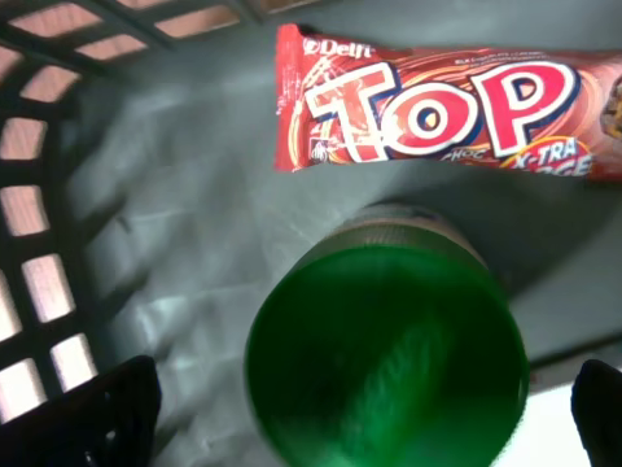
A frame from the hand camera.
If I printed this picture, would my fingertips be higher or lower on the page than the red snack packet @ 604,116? Lower
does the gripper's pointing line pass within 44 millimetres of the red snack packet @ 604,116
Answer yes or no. No
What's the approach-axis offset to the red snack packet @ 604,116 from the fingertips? 77 millimetres
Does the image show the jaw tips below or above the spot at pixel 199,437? Above
